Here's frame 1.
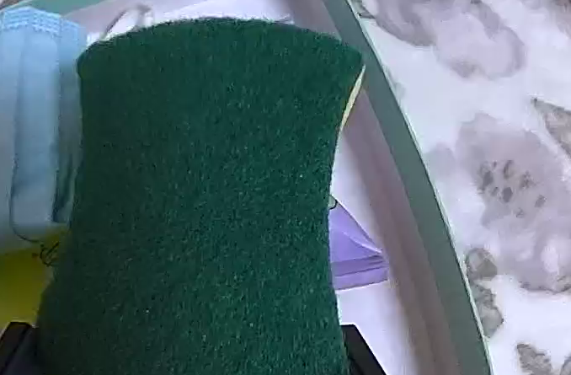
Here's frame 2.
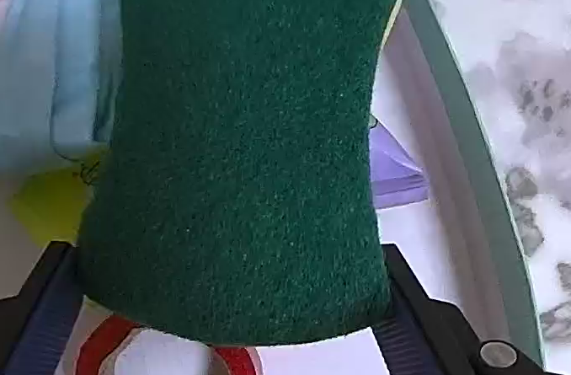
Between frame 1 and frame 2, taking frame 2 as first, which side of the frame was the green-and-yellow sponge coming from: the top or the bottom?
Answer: the top
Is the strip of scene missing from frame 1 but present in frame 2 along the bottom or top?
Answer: bottom
